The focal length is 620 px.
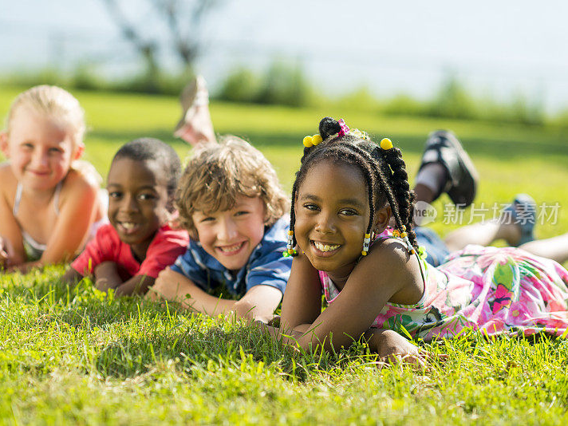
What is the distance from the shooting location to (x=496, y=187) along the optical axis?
27.8 feet

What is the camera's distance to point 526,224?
16.3 feet

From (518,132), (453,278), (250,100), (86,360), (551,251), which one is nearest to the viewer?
(86,360)

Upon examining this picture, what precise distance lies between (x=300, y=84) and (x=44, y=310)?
23.2 meters

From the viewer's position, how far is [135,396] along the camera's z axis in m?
2.39

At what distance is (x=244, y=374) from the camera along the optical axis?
8.35ft

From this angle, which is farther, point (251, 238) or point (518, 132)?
point (518, 132)

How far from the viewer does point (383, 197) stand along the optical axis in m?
2.89

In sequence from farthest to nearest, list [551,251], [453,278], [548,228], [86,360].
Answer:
[548,228] > [551,251] > [453,278] > [86,360]

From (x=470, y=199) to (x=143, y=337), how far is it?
3.38 m

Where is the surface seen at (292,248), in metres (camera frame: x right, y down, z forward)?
(0.04, 0.18, 3.12)

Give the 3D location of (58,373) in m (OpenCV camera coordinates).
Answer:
(-0.93, 0.66, 2.52)

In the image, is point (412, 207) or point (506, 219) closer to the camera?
point (412, 207)

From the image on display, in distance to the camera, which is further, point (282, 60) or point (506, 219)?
point (282, 60)

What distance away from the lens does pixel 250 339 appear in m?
3.00

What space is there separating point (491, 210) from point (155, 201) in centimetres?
415

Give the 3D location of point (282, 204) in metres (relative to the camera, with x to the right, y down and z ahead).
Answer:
(-0.01, -0.05, 3.86)

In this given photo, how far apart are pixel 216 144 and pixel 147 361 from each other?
5.46 feet

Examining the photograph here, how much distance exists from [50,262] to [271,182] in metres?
1.95

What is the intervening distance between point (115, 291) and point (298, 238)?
147cm

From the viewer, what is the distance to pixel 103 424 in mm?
2132

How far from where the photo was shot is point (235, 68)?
26650 millimetres

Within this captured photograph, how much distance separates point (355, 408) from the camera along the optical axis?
7.75 ft
